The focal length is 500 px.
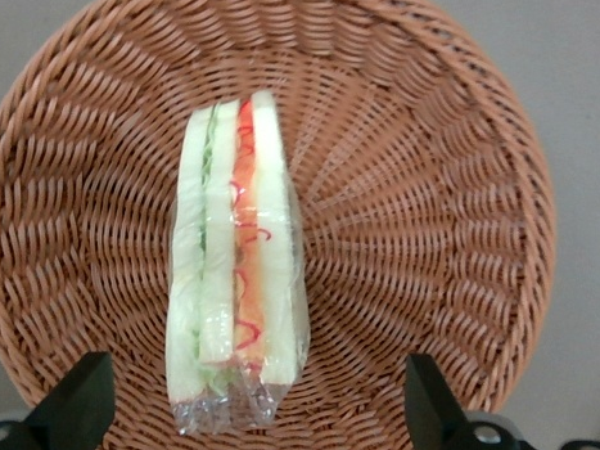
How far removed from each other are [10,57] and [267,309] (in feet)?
0.727

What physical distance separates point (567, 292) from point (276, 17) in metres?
0.239

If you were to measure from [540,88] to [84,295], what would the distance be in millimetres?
295

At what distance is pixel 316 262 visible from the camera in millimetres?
292

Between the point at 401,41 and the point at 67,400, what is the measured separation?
8.01 inches

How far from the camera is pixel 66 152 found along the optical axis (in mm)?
267

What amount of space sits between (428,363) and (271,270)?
79 mm

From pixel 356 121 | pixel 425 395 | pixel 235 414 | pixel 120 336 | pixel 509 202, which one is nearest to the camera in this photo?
pixel 425 395

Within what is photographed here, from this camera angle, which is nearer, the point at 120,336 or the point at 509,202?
the point at 509,202

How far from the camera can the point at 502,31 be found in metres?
0.280

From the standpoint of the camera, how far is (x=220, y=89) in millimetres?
275

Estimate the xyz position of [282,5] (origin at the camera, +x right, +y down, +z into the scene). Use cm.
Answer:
(-0.9, -10.8, 24.0)

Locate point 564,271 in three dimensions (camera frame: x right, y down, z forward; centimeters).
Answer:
(16.4, 2.9, 30.8)

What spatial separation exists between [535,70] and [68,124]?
26.2 centimetres

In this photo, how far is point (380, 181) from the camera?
281 millimetres

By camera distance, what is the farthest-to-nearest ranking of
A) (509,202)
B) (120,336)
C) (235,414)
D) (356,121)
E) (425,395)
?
(120,336), (356,121), (509,202), (235,414), (425,395)

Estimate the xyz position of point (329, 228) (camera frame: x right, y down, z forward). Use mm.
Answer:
(17, 2, 287)

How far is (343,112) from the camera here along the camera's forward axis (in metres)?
0.275

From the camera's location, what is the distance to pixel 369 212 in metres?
0.285

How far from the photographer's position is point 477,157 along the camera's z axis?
0.843 ft

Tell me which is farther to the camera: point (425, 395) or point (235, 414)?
point (235, 414)

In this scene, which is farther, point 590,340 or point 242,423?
point 590,340

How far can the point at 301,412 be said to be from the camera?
310mm
